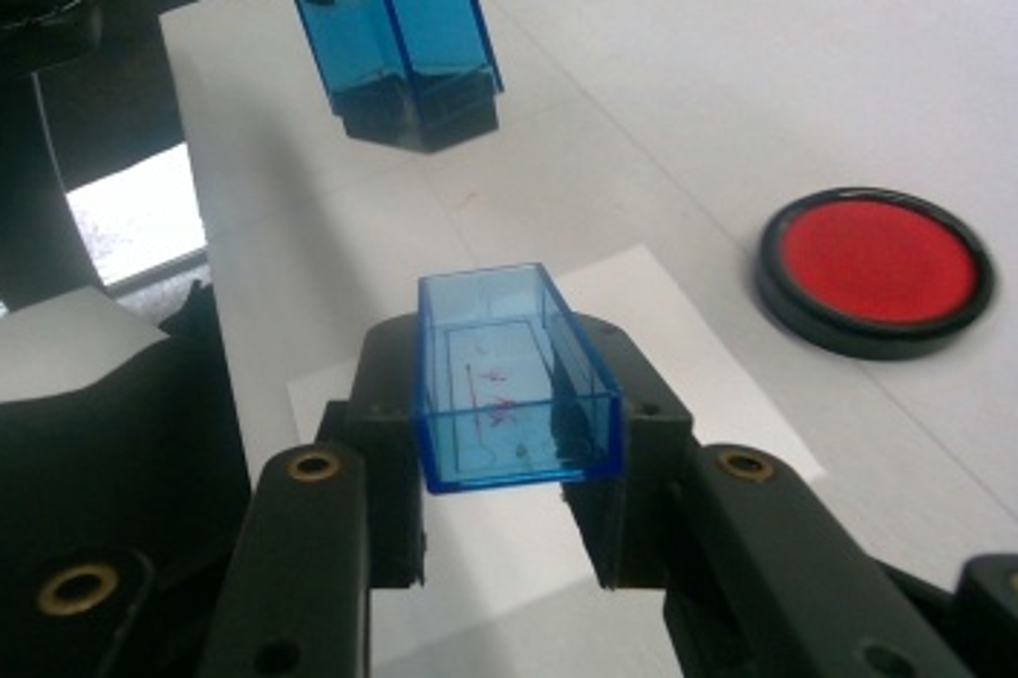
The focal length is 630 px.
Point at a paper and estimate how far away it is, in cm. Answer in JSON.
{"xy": [33, 356], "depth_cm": 28.8}
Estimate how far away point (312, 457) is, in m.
0.07
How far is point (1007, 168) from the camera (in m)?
0.24
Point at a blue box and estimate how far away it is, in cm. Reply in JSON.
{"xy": [549, 422], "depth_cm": 7.6}
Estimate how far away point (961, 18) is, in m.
0.29
